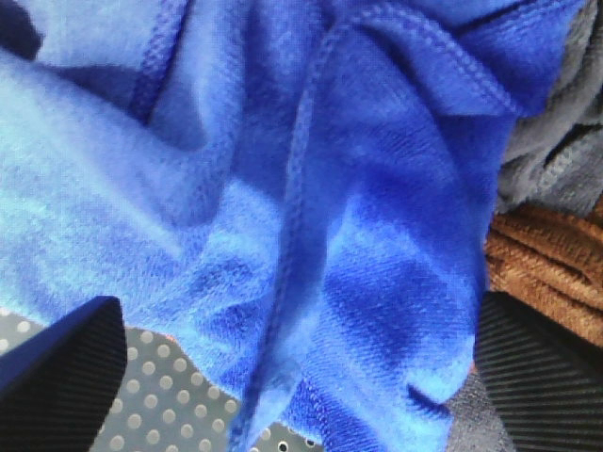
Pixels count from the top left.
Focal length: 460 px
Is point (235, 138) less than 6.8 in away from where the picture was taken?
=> yes
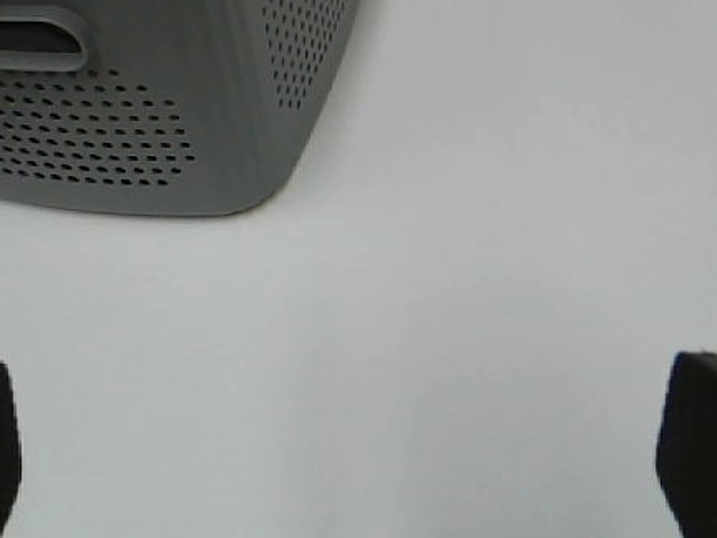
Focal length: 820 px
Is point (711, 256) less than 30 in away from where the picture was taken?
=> yes
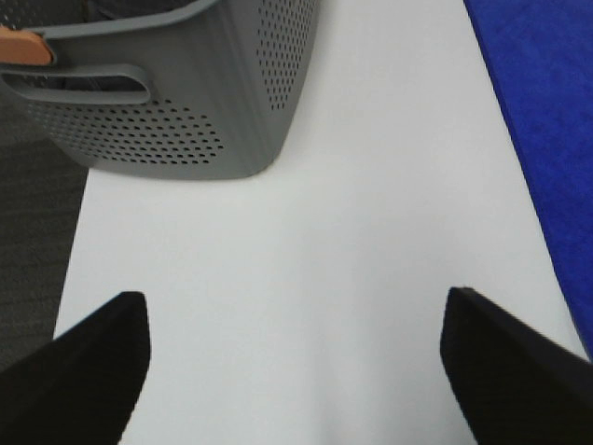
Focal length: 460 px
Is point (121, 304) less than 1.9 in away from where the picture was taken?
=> no
